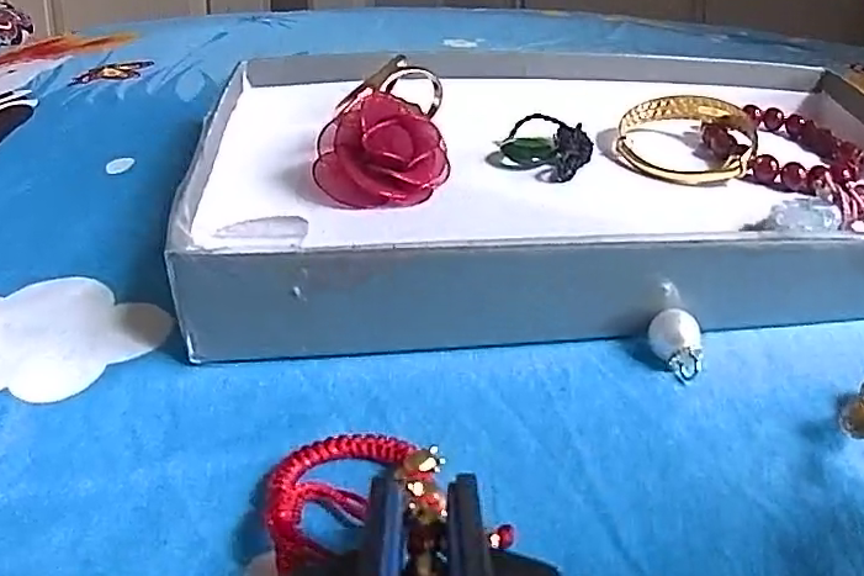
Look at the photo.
If the camera image were flipped horizontally, on which side of the red fabric rose at pixel <382, 151> would the pearl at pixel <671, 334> appear, right or left?

left

To separate the pearl from the red fabric rose at pixel <382, 151> by inserting the gripper between them, on which side of the pearl does it enter in the image, right or left?

left

If the gripper ignored the item closer to the image's bottom edge, which of the pearl or the red fabric rose at pixel <382, 151> would it pick?

the red fabric rose

